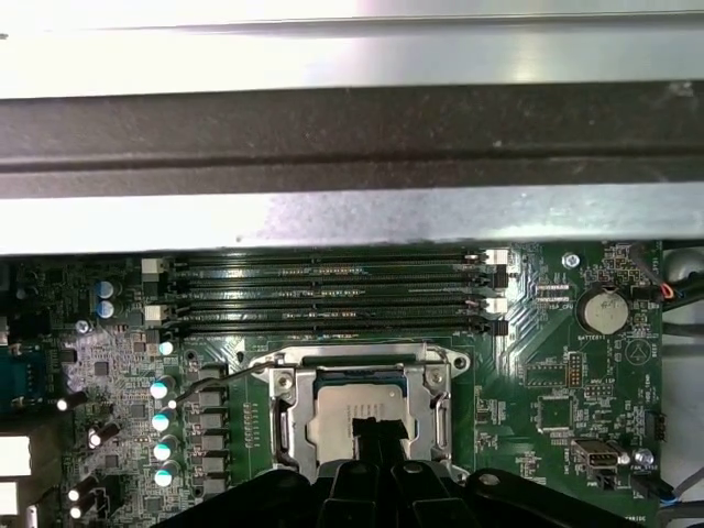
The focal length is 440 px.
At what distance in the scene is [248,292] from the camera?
20.1 cm

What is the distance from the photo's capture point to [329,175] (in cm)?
5.2

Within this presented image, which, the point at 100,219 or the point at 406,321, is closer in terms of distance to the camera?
the point at 100,219

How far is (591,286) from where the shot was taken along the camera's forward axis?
202 mm

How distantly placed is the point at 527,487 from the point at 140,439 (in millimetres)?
178

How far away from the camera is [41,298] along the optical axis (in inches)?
7.96

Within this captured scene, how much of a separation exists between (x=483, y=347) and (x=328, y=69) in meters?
0.155

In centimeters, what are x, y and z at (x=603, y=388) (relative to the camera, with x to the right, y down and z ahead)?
(11.9, 5.7, 20.4)

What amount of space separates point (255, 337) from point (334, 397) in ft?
0.151

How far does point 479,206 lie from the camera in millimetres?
53

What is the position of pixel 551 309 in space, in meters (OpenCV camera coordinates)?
(0.093, 0.019, 0.202)

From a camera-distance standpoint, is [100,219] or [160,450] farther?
[160,450]

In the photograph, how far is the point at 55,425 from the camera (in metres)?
0.194

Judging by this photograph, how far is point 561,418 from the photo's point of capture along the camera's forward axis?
0.671 feet

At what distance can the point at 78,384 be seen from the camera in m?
0.204

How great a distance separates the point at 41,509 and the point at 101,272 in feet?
0.362

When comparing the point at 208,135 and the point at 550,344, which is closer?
the point at 208,135
